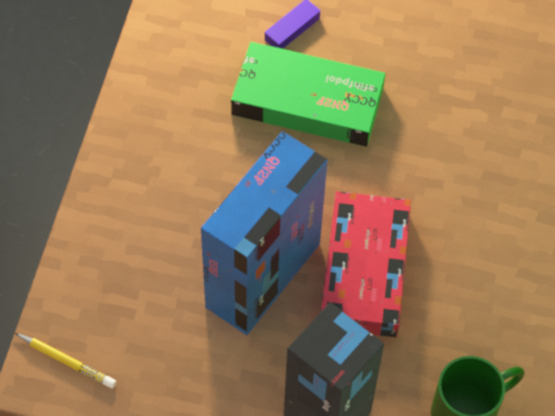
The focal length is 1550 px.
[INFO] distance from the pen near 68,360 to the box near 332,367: 0.37 meters
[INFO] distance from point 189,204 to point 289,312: 0.19 meters
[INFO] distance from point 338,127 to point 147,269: 0.30 meters
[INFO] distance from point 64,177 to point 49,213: 0.08 meters
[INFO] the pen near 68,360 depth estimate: 1.82 meters
